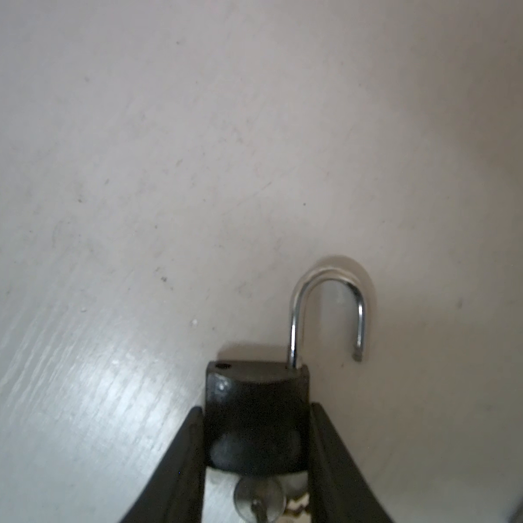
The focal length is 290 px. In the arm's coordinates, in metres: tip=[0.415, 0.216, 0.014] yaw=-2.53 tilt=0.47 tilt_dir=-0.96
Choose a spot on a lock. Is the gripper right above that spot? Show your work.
Lock: at (256, 436)
Where the gripper would land: (253, 421)
Error right in the image: about 0.001 m
Error up in the image: about 0.001 m
Image right, in the arm's axes = (cos(yaw), sin(yaw)) = (cos(-2.53), sin(-2.53)) = (-0.819, -0.574)
Image up, in the arm's axes = (-sin(yaw), cos(yaw)) = (0.574, -0.819)
Move = error right * image right + error up * image up = 0.001 * (-0.819, -0.574) + 0.001 * (0.574, -0.819) = (0.000, -0.001) m
New position = tip + move = (0.415, 0.216) + (0.000, -0.001) = (0.415, 0.215) m
Distance to move = sqrt(0.000^2 + (-0.001)^2) = 0.001 m
Lined up (within 0.02 m)? 0.001 < 0.02, so yes
